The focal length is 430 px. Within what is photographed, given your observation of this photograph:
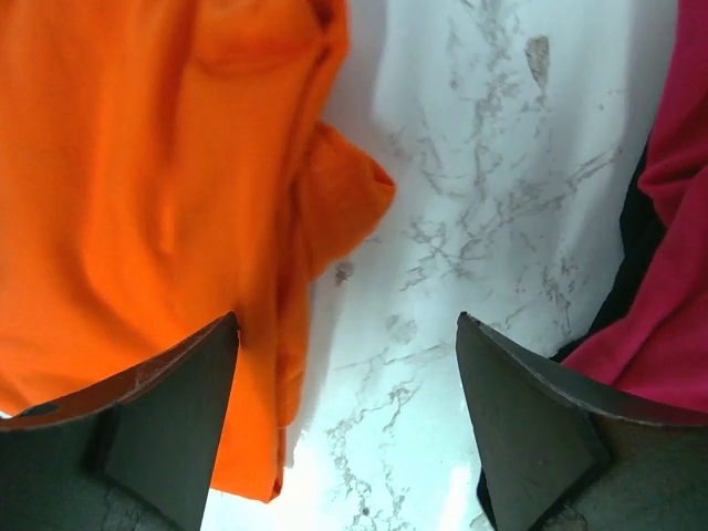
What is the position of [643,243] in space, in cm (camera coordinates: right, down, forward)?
(9.6, -0.8, 14.2)

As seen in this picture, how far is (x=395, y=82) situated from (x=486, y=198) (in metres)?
0.05

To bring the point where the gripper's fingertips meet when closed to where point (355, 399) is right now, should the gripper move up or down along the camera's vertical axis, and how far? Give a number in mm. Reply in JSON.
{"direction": "down", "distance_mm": 38}

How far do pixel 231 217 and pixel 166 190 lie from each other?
0.03 metres

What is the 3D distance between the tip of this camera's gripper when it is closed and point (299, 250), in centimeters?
3.1

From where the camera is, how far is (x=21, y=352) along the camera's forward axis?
0.575ft

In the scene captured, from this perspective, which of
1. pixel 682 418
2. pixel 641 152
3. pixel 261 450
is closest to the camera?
pixel 682 418

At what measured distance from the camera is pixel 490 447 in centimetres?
11.5

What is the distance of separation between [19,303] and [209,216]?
88 mm

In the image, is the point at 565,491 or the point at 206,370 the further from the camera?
the point at 206,370

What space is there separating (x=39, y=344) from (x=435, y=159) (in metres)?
0.17

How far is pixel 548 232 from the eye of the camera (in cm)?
15.1

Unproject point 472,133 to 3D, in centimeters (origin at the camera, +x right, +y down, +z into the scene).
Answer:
(4.1, -4.6, 14.7)

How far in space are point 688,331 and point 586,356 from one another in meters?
0.03

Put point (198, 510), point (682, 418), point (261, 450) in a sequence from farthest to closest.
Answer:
point (261, 450), point (198, 510), point (682, 418)

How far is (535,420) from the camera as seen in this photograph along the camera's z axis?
0.09 meters

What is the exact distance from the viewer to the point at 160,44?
0.13m

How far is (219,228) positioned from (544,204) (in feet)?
0.36

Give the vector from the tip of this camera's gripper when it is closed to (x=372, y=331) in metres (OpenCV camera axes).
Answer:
(0.010, 0.006, 0.029)

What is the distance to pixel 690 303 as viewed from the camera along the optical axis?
0.379 ft

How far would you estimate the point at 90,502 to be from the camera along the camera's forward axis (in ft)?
0.22

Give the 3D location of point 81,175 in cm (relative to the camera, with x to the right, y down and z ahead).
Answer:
(-9.5, -3.2, 15.1)

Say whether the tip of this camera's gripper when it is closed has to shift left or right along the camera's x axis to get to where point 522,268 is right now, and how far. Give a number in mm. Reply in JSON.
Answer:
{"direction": "right", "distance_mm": 64}

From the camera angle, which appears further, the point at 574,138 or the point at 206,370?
the point at 574,138

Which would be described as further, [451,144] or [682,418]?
[451,144]

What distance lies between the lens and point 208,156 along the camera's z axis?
0.457ft

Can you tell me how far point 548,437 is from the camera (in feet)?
0.27
